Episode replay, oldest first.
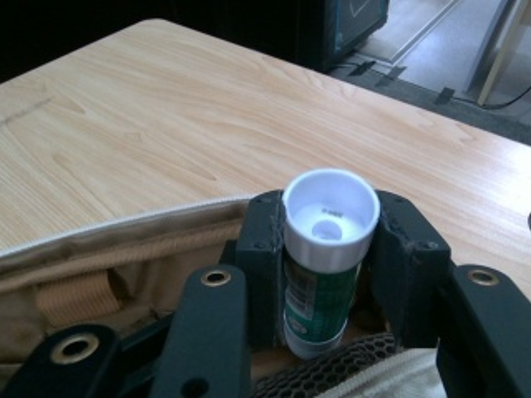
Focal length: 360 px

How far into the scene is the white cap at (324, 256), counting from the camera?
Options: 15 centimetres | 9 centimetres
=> 9 centimetres
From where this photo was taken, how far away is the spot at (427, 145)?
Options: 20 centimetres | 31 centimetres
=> 31 centimetres
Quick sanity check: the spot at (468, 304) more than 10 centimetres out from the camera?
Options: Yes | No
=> No
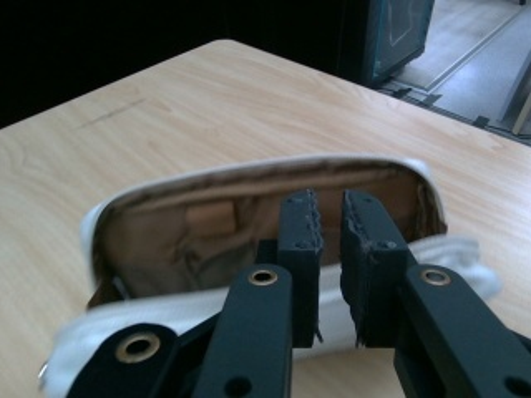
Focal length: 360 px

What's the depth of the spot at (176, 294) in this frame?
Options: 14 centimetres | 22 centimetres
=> 22 centimetres
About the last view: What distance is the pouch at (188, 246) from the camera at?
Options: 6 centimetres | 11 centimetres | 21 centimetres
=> 21 centimetres
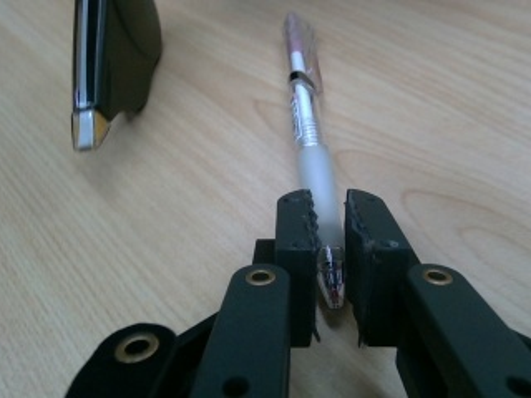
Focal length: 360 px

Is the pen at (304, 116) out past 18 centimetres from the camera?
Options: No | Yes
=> No
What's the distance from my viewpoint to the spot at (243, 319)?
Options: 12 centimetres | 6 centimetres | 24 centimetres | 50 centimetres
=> 6 centimetres
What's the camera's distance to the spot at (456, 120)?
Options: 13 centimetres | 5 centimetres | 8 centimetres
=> 13 centimetres
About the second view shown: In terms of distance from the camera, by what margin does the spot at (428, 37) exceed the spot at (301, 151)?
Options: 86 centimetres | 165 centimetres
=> 165 centimetres
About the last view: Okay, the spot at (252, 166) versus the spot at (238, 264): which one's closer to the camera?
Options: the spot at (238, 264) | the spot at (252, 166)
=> the spot at (238, 264)
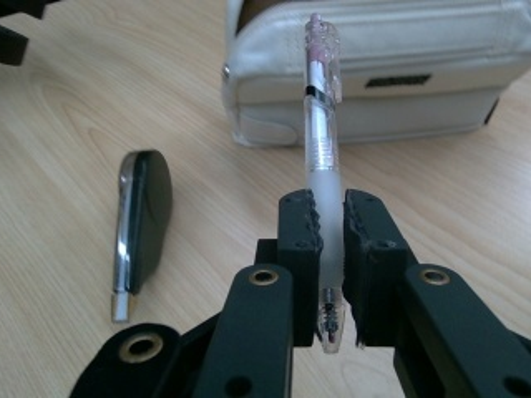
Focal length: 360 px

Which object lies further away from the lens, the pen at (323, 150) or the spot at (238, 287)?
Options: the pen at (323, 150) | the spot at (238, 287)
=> the pen at (323, 150)
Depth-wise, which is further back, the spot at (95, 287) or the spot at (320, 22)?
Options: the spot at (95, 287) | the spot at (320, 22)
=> the spot at (95, 287)
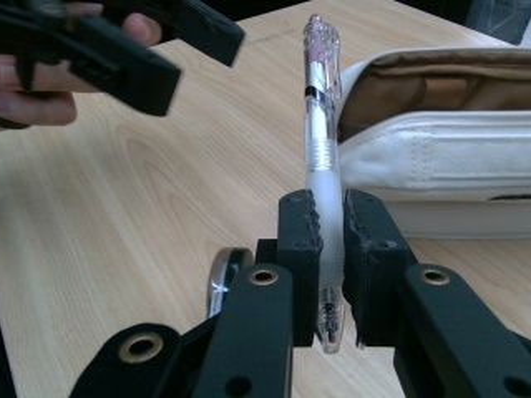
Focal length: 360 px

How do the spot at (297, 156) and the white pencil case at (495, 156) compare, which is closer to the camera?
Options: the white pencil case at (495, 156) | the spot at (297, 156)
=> the white pencil case at (495, 156)
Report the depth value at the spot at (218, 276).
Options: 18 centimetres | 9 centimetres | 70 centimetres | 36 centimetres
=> 18 centimetres
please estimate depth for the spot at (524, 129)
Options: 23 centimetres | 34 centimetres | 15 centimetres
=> 15 centimetres
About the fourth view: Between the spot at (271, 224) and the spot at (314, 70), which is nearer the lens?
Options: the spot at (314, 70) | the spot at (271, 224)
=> the spot at (314, 70)
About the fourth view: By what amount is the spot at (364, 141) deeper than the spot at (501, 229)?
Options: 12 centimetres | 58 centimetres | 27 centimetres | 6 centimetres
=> 6 centimetres
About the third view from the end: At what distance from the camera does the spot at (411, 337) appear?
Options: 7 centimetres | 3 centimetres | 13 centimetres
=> 7 centimetres
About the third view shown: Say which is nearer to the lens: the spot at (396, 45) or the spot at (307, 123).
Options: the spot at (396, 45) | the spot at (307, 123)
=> the spot at (307, 123)
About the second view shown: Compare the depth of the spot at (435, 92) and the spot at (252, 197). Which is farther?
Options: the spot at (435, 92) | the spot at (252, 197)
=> the spot at (435, 92)
